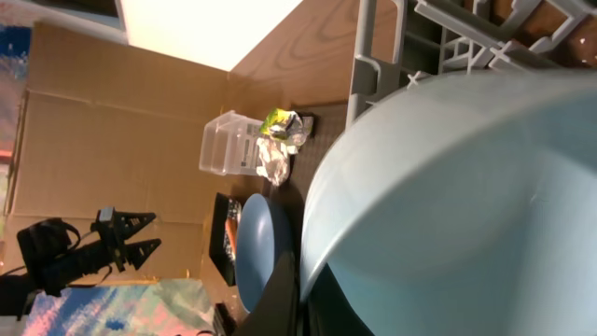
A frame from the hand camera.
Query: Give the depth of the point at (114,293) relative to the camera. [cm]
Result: 107.7
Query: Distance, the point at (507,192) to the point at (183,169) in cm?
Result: 113.6
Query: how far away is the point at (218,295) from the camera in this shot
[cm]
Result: 89.6
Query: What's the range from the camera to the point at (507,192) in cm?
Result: 12.8
